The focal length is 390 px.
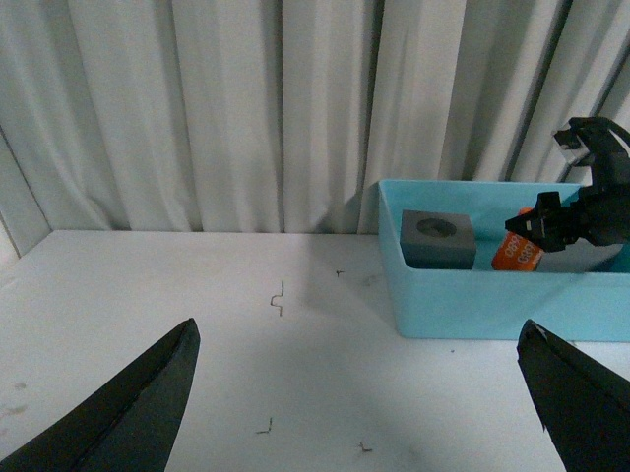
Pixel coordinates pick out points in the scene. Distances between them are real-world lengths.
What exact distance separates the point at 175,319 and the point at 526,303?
40.3 cm

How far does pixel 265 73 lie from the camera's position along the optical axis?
1.678 feet

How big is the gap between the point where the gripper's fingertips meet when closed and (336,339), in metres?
0.368

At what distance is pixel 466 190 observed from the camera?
1.944 ft

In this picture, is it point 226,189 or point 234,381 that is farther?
point 226,189

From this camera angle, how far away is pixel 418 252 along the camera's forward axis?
0.472m

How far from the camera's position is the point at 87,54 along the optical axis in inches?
18.97

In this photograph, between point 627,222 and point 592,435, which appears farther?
point 627,222

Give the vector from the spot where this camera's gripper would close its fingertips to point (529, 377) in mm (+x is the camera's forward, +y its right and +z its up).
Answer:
(-7, 43, -12)

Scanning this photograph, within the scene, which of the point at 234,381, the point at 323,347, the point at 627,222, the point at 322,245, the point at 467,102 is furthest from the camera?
the point at 322,245

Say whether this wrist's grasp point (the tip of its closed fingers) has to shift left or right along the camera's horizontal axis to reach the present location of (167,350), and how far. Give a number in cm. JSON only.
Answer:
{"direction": "left", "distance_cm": 4.1}

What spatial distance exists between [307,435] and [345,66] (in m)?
0.430

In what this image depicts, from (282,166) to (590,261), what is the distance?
428mm

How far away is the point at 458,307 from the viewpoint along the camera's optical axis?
16.68 inches

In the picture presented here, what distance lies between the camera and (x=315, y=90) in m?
0.511

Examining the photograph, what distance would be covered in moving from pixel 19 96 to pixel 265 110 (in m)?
0.319

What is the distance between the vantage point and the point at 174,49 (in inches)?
19.57

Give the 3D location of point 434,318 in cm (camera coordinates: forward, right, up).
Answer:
(43.6, 13.3, -8.5)

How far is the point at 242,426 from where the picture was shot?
0.363 meters

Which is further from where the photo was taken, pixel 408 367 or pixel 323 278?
pixel 323 278

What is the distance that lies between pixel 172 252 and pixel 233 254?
0.093 meters

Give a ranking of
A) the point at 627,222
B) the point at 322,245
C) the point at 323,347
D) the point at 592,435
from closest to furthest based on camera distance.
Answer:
the point at 592,435
the point at 627,222
the point at 323,347
the point at 322,245

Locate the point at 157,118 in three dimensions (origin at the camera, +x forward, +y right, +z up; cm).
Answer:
(53.4, -21.5, 16.9)

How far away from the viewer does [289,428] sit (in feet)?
1.191

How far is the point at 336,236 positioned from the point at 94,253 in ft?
1.223

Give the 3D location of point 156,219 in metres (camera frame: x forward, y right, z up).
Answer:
(0.628, -0.254, 0.035)

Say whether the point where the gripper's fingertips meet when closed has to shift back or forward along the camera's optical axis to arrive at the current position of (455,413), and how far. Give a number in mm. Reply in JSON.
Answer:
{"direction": "forward", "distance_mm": 275}
